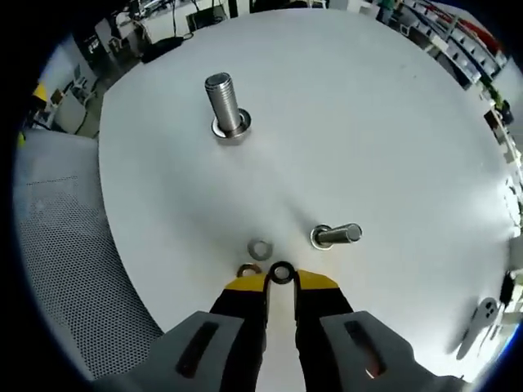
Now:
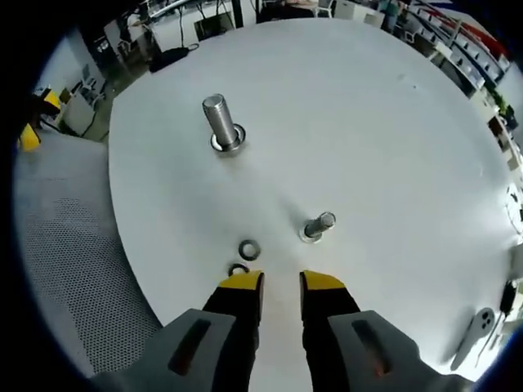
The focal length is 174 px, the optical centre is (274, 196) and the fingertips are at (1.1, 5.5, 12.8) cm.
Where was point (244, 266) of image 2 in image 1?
[255, 267]
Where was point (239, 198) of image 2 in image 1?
[245, 191]
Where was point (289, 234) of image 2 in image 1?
[299, 238]
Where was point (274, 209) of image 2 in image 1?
[281, 206]
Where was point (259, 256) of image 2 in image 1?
[271, 255]
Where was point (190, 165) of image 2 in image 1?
[189, 155]
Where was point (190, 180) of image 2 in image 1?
[189, 171]
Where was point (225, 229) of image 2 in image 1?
[229, 227]
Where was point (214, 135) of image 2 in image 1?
[216, 119]
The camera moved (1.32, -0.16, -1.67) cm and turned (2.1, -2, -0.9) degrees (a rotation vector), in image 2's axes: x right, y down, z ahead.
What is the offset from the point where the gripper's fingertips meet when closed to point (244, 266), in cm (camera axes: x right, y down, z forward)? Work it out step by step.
Same point in image 1: (255, 267)
Lens distortion: small
Corrected for the turn = (255, 267) rotated by (-2.1, 2, 0.9) degrees = (260, 274)
Disparity in x = 260 - 244 = 16 px
Pixels from centre = 260 - 274 = -14 px
Depth = (focal length * move right - pixels from centre * move ahead) / disparity = (174 * 1.32 - (-14) * (-1.67)) / 16 = (229.68 - 23.38) / 16 = 206.3 / 16 = 12.9 cm
Right of the camera: about -2.4 cm
Down from the camera: about 5.6 cm
From the fingertips = (right, down, depth) - fingertips = (-2.4, 5.6, 12.9) - (1.1, 5.5, 12.8) = (-3.5, 0.1, 0.1) cm
Would the fingertips close on that exact spot? maybe
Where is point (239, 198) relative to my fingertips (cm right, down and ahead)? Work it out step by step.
Same point in image 1: (245, 191)
Lens distortion: small
Corrected for the turn = (245, 191) rotated by (-2.1, 2, 0.9) degrees = (251, 197)
Disparity in x = 251 - 239 = 12 px
Pixels from centre = 251 - 274 = -23 px
Depth = (focal length * move right - pixels from centre * move ahead) / disparity = (174 * 1.32 - (-23) * (-1.67)) / 12 = (229.68 - 38.41) / 12 = 191.27 / 12 = 15.9 cm
Right of the camera = (x - centre x) * depth / focal length = (239 - 274) * 15.9 / 174 = -3.2 cm
Down from the camera = (y - centre y) * depth / focal length = (198 - 196) * 15.9 / 174 = 0.2 cm
From the fingertips = (right, down, depth) - fingertips = (-3.2, 0.2, 15.9) - (1.1, 5.5, 12.8) = (-4.3, -5.3, 3.1) cm
Would the fingertips close on that exact spot? no
